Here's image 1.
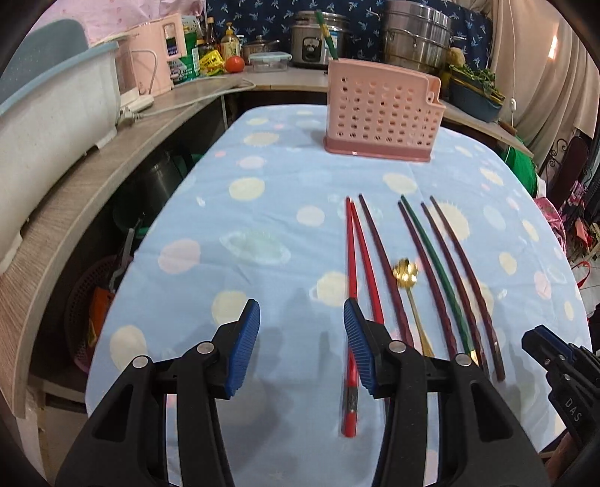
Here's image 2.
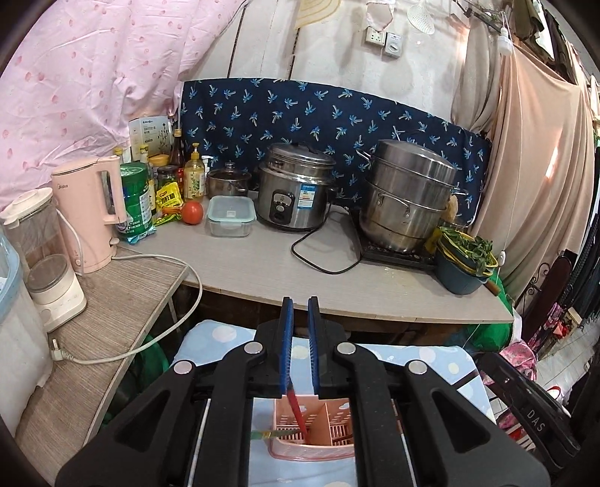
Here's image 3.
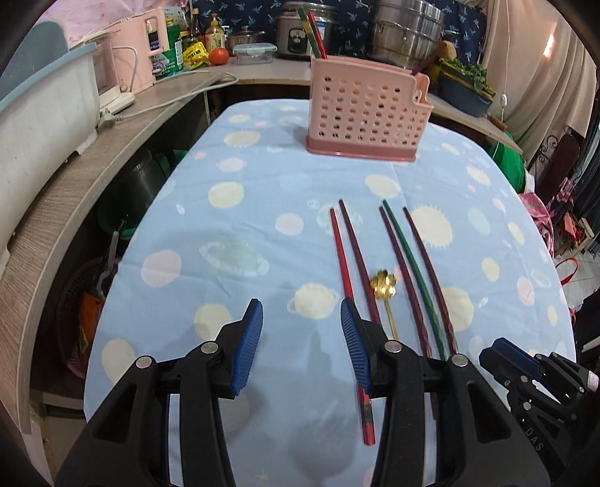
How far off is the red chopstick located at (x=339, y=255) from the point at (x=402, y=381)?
about 16.9 centimeters

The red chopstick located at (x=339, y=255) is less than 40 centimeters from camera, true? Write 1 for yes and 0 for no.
1

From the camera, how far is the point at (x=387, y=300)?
about 19.7 centimeters

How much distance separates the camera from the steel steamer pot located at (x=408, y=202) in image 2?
about 58.1 centimeters

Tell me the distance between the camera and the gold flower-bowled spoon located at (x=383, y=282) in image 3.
about 19.8 centimeters

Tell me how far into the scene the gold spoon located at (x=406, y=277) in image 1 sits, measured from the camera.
about 18.8 centimeters

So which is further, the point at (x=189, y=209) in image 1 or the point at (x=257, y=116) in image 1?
the point at (x=257, y=116) in image 1

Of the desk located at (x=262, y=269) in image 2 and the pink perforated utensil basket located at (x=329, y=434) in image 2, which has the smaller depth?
the pink perforated utensil basket

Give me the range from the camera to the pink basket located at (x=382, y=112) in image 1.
about 27.6 centimeters

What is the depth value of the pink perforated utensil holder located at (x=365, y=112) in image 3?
about 27.2 centimeters

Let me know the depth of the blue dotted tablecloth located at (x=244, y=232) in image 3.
about 23.3 centimeters

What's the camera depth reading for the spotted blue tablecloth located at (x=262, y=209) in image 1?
about 25.0 centimeters

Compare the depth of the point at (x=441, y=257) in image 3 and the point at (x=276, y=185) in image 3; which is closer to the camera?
the point at (x=441, y=257) in image 3

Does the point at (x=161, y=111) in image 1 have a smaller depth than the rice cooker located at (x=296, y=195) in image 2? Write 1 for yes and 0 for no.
1

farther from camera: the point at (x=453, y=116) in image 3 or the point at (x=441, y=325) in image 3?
the point at (x=453, y=116) in image 3

